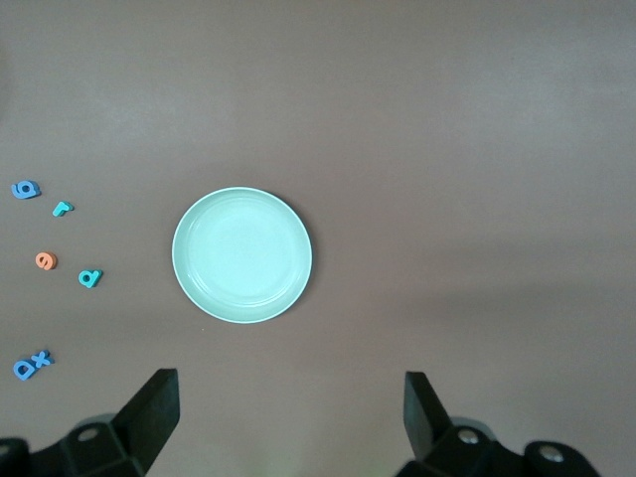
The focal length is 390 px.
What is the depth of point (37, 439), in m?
0.641
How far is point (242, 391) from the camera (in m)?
0.614
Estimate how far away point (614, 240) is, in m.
0.551
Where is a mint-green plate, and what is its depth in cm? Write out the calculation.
Position in the image: (241, 245)
Opposite edges: (172, 254), (311, 254)
Span in pixels = 311 - 172 = 139 px
True span: about 19.8 cm
Distance = focal length * true span / span in pixels = 390 * 19.8 / 139 = 55.6 cm
